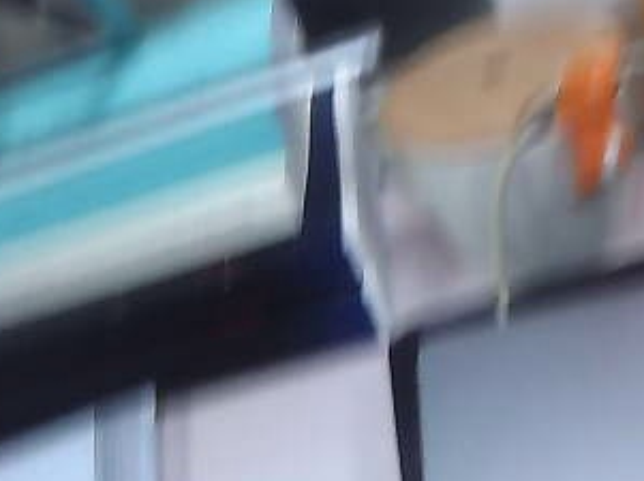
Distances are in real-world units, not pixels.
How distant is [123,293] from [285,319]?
0.242 ft

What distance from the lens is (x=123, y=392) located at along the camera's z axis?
42.5cm

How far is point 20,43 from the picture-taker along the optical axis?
1.863ft

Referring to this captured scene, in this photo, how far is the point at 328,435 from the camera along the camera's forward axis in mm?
376

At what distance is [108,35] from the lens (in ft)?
1.728

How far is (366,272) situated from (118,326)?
110mm

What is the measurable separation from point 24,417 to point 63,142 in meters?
0.125

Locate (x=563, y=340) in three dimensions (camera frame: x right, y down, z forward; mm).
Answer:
(82, 34, 333)

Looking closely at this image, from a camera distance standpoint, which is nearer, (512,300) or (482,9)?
(512,300)

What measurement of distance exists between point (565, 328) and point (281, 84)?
161mm

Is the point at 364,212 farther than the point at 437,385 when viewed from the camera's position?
Yes

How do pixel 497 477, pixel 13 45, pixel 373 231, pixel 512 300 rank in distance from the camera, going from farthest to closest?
pixel 13 45, pixel 373 231, pixel 512 300, pixel 497 477

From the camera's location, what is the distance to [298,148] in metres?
0.441

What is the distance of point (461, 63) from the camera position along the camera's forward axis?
1.360 ft

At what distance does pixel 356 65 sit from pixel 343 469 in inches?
6.59

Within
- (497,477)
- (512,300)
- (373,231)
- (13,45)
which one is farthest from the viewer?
(13,45)

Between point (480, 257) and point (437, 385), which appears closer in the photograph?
point (437, 385)

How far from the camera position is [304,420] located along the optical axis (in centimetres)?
38.8

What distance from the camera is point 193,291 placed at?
41.3cm

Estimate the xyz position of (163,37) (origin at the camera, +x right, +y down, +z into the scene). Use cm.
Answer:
(-8.7, -11.2, 52.9)

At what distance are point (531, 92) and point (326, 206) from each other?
101 millimetres

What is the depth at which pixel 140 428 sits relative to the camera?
42.0 centimetres

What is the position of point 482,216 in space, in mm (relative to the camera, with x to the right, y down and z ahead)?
(63, -9, 384)
